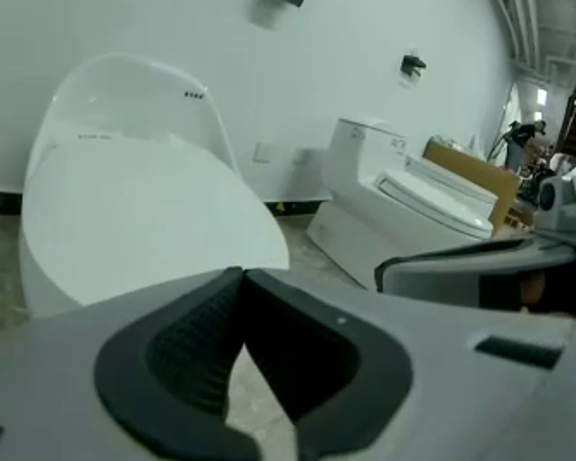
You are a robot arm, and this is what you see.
[INFO] more distant: pixel x=59, y=107 or pixel x=432, y=4: pixel x=432, y=4
[INFO] pixel x=283, y=61 z distance from camera: 895 mm
[INFO] pixel x=6, y=204 depth (from camera): 579 mm
[INFO] estimated 3D distance, pixel x=59, y=107 to pixel x=459, y=170: 2471 mm
[INFO] depth to pixel x=459, y=170: 1971 mm
[INFO] distance camera to pixel x=133, y=90: 438 mm
[INFO] real distance pixel x=6, y=204 to pixel x=432, y=4: 2535 mm
[INFO] pixel x=361, y=116 camera range: 1073 mm
